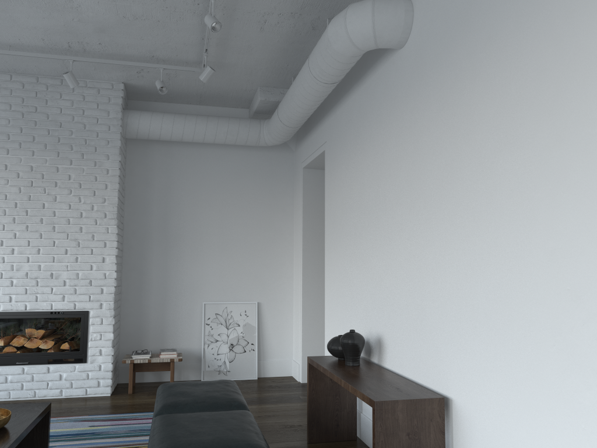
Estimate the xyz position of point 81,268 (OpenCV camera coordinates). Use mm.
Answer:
(-2176, 442, 5193)

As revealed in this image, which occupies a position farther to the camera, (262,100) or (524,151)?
(262,100)

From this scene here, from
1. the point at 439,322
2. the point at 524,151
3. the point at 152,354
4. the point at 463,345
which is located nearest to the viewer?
the point at 524,151

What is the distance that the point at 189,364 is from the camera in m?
5.91

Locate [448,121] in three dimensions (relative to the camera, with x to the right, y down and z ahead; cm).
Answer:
(80, -54, 275)

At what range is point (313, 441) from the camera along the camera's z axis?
377 cm

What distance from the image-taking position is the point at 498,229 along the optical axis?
230 cm

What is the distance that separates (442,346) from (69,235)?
3953 millimetres

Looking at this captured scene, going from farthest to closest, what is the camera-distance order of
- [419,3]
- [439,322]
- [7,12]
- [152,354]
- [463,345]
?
[152,354] → [7,12] → [419,3] → [439,322] → [463,345]

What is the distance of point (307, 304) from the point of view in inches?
232

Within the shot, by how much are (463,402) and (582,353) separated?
2.85 feet

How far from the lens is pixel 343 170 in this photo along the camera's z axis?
4.48 m

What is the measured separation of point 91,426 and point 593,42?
4196 mm

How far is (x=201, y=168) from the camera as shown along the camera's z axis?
6.15m

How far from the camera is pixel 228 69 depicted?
5100 mm

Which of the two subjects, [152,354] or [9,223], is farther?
[152,354]

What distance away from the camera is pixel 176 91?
226 inches

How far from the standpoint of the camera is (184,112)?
6158 millimetres

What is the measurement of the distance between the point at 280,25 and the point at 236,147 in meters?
2.27

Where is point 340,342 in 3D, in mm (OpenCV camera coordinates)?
(284, 805, 3523)

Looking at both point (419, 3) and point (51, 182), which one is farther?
point (51, 182)

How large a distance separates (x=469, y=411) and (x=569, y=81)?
1.55 metres

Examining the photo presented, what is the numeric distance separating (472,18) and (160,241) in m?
4.38
